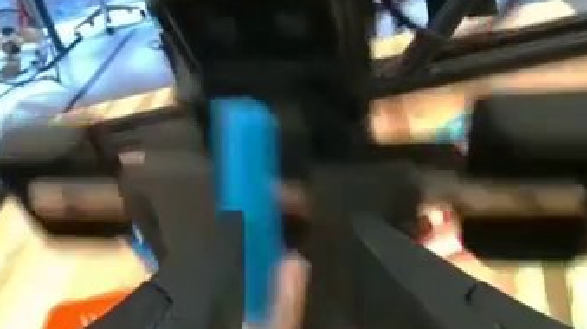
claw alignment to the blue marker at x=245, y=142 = Left: 1.0 cm; up: 1.3 cm.
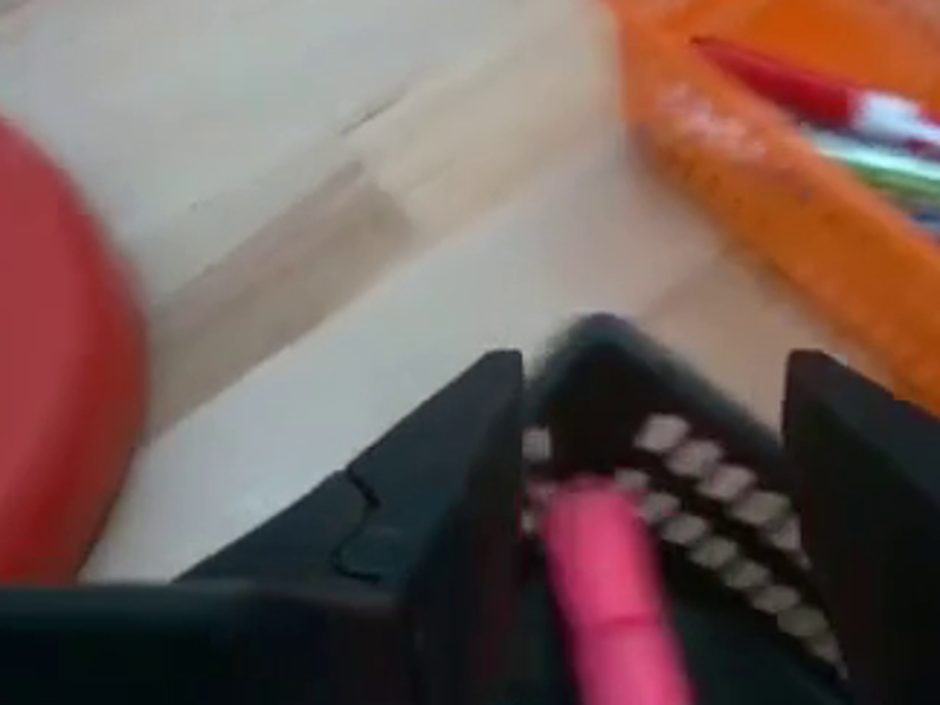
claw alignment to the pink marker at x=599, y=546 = Left: 0.6 cm; down: 4.9 cm.
